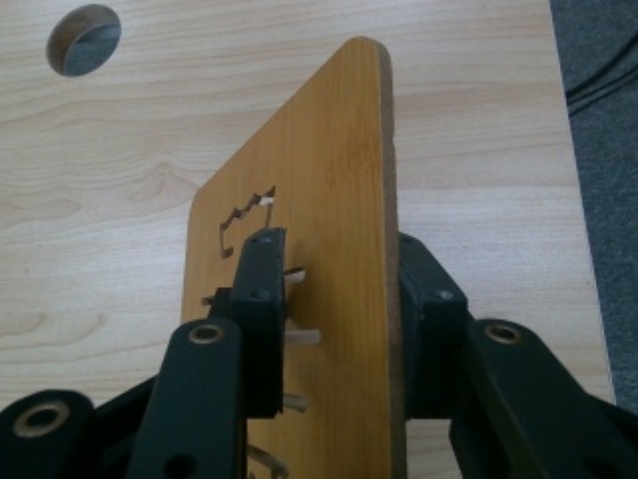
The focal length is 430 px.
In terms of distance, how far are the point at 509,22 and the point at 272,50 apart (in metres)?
0.115

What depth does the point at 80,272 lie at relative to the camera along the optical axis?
21.0 cm

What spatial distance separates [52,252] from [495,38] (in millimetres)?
241

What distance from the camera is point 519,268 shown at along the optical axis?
180mm

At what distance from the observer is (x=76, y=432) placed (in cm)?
5.4

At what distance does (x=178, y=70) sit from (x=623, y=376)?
2.693 feet

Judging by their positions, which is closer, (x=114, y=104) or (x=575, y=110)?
(x=114, y=104)

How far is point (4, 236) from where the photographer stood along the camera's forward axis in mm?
222

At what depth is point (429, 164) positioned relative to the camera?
0.643 feet

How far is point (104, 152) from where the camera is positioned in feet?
0.739

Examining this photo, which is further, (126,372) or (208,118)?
(208,118)

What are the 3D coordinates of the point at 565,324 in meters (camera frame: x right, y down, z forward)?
(0.095, 0.033, 0.172)

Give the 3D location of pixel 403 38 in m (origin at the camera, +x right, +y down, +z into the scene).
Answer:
(0.041, -0.098, 0.213)

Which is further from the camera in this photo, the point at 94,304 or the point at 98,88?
the point at 98,88

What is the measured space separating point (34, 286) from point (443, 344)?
0.215 m

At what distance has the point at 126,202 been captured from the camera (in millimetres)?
215

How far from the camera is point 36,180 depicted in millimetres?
228
